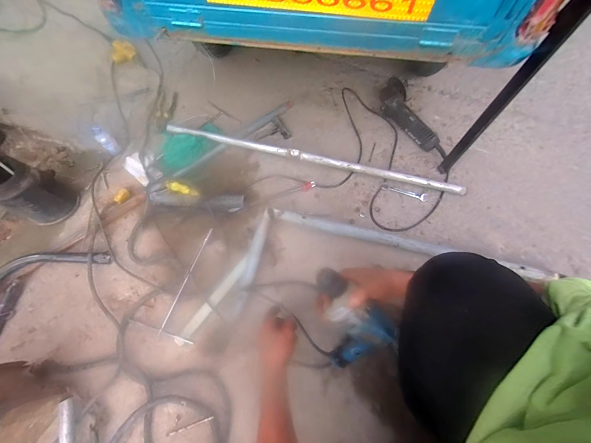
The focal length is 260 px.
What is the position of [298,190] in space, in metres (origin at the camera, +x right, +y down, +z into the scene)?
(0.008, -0.098, 0.825)

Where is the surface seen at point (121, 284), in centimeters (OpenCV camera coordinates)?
(-46.6, 16.8, 69.3)

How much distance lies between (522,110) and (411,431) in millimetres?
1140

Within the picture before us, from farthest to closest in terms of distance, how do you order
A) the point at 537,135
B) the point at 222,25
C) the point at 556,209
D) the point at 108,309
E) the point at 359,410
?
the point at 537,135
the point at 556,209
the point at 108,309
the point at 359,410
the point at 222,25

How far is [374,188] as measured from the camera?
827mm

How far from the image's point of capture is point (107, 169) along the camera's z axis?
84.1cm

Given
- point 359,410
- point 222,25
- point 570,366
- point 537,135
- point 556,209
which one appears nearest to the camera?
point 570,366

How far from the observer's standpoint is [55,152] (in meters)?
0.88

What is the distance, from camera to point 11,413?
0.47m

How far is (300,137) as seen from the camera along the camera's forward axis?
90.1 centimetres

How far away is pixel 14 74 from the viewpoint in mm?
886

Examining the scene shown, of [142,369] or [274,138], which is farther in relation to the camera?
[274,138]

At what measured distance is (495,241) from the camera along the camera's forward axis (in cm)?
76.6

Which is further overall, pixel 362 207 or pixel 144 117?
pixel 144 117

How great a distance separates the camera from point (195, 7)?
49.7 cm

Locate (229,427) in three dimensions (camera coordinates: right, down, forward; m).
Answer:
(-0.146, 0.457, 0.573)

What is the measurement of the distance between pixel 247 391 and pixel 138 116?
3.092 feet

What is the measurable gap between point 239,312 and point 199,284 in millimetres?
136

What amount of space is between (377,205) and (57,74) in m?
1.18

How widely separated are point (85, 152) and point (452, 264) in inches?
43.20

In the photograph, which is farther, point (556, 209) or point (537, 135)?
point (537, 135)

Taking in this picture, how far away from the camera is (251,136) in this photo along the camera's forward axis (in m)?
0.89

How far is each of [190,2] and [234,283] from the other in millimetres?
612
